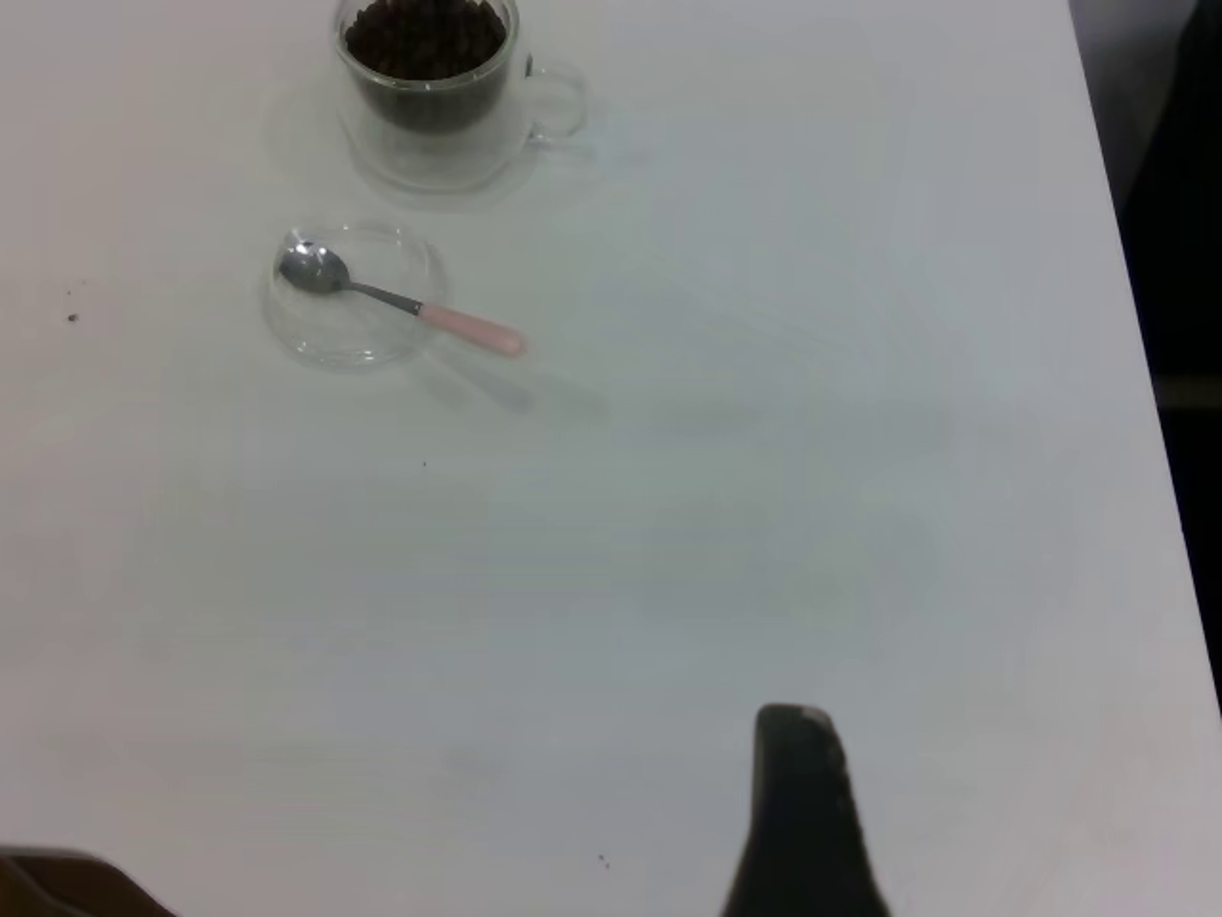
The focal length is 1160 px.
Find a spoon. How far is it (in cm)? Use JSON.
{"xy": [312, 266], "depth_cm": 54.9}
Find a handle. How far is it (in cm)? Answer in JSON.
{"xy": [499, 339], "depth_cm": 53.2}
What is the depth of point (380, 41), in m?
0.542
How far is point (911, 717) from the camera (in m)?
0.462
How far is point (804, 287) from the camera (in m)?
0.556
